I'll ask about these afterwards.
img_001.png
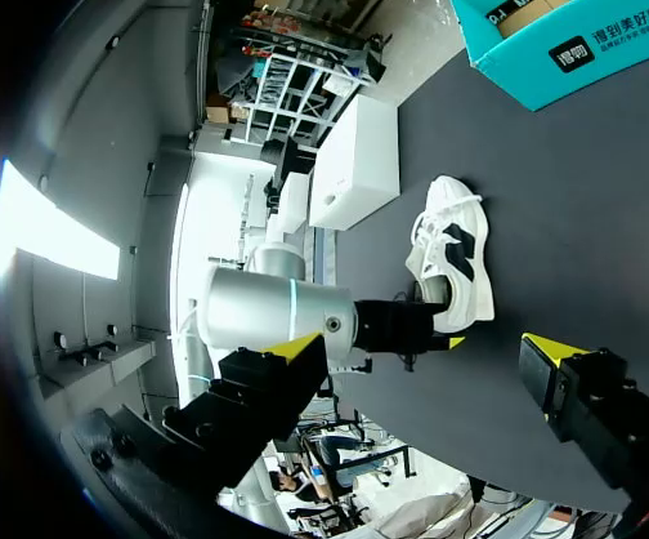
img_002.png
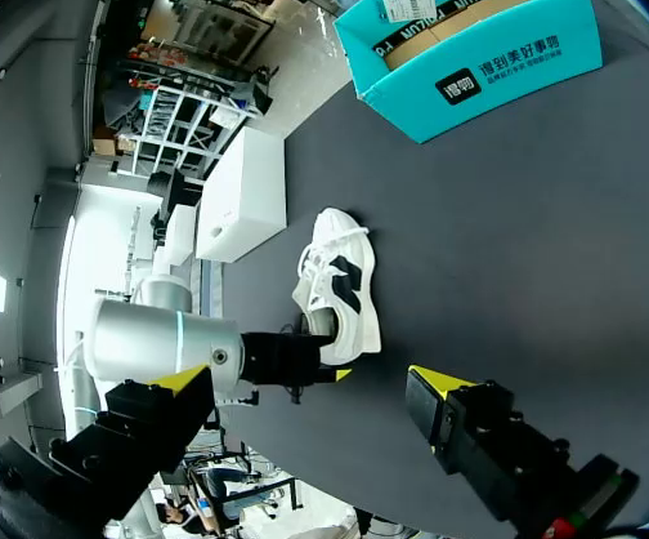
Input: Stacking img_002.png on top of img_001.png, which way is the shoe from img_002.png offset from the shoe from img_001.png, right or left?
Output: left
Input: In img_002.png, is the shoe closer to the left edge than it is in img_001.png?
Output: yes
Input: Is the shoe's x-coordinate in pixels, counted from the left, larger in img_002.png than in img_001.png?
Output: no
